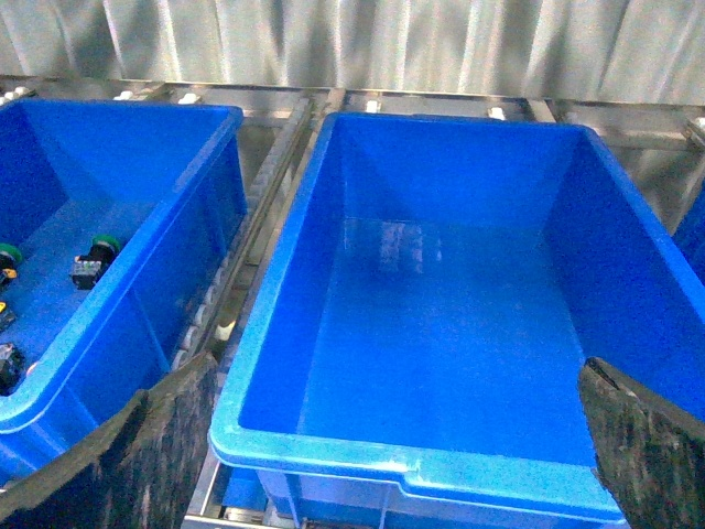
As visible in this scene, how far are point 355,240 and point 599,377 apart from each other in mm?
604

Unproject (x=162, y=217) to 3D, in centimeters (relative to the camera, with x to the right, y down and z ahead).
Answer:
(-18.7, -5.3, 43.1)

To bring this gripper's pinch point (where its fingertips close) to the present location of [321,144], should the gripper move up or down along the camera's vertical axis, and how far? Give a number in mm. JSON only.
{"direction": "up", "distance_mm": 190}

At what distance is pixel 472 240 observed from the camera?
68.6cm

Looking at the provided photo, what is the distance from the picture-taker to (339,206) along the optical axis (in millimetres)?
674

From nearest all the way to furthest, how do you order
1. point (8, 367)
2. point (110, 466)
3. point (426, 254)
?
point (110, 466)
point (8, 367)
point (426, 254)

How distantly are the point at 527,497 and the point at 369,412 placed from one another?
0.252 metres

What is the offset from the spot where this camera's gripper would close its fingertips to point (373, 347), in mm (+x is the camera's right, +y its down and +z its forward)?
(17, 70, 426)

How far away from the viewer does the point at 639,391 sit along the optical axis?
8.5cm

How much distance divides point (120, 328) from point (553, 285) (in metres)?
0.536

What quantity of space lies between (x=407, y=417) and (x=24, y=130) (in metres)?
0.712

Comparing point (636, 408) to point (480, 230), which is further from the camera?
point (480, 230)

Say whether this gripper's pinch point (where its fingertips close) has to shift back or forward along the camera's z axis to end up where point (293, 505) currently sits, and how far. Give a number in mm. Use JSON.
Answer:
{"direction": "forward", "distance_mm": 205}

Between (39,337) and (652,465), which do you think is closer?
(652,465)

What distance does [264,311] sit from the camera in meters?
0.343

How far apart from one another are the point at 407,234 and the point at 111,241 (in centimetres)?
44.4

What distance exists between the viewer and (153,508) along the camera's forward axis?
77 millimetres

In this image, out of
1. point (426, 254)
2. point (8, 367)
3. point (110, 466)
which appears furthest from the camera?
point (426, 254)

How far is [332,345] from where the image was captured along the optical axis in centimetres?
53.1

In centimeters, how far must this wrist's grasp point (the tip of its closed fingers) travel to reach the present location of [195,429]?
4.4

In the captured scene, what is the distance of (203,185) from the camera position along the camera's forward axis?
53.5 cm

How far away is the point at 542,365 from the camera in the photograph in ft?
1.669

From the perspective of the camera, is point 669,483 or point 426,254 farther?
point 426,254

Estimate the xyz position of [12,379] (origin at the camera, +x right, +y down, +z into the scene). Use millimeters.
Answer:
(-375, 120, 480)

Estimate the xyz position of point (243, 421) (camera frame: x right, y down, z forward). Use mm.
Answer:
(-69, 95, 277)

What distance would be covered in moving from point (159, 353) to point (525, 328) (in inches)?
16.91

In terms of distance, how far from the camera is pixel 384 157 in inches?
26.12
